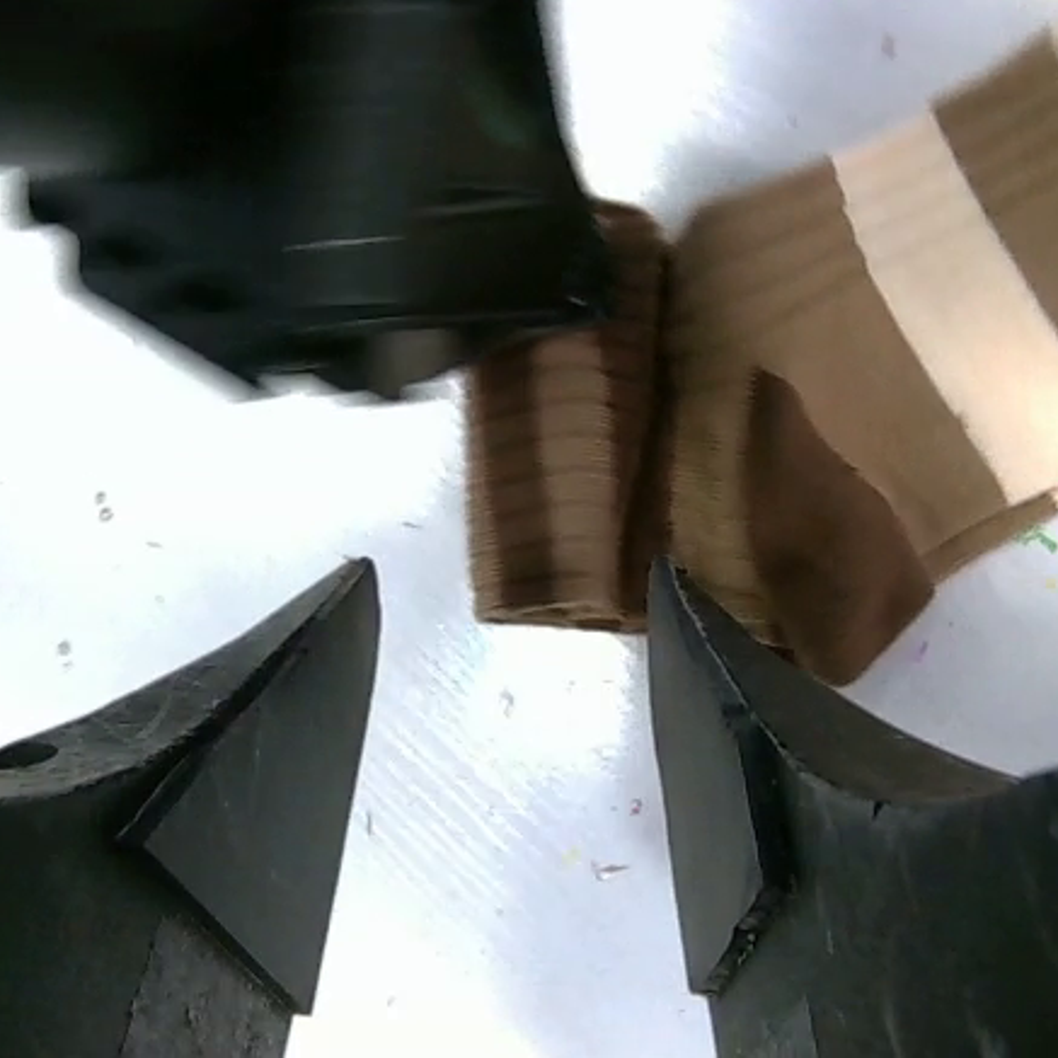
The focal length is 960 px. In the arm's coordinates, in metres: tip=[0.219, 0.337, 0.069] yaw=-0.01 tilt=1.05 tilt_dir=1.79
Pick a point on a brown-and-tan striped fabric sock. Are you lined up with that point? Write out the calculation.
Brown-and-tan striped fabric sock: pixel (906, 349)
Spot straight below the gripper: (590, 591)
Gap right in the image ≈ 0.059 m
Gap up in the image ≈ 0.047 m
Image right, in the arm's axes = (cos(yaw), sin(yaw)) = (cos(-0.01), sin(-0.01)) = (1.000, -0.010)
Image up, in the arm's axes = (-sin(yaw), cos(yaw)) = (0.010, 1.000)
Move = gap right · image right + gap up · image up = 0.059 · (1.000, -0.010) + 0.047 · (0.010, 1.000) = (0.059, 0.046) m
Target = tip + move = (0.219, 0.337) + (0.059, 0.046) = (0.278, 0.383) m
Distance to move = √(0.059² + 0.046²) = 0.075 m
Lined up (within 0.02 m)? 0.075 ≥ 0.02, so no
